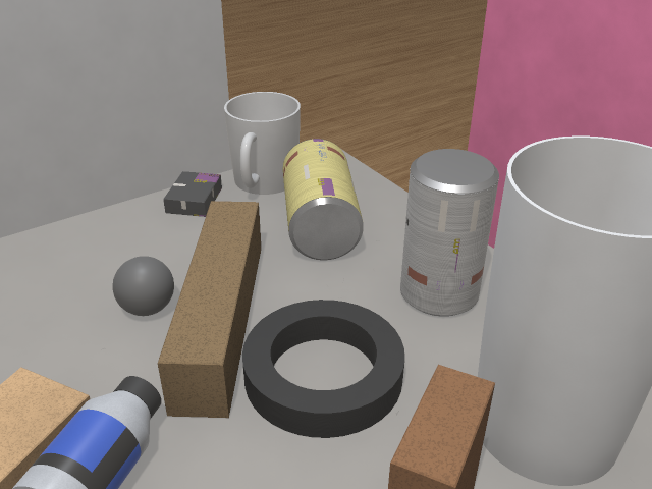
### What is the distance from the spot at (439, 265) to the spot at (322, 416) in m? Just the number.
0.154

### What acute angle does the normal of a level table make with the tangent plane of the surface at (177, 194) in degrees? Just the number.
89

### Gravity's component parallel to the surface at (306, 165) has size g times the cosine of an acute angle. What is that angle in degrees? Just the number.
67

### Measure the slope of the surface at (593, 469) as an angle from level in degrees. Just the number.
86

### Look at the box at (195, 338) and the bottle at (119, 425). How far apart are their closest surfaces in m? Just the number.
0.005

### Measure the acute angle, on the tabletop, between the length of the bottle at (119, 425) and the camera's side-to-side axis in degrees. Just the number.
70

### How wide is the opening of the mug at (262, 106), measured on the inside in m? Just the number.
0.072

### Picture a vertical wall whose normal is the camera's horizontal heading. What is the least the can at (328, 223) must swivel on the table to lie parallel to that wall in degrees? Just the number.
84

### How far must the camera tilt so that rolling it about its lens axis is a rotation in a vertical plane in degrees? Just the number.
34

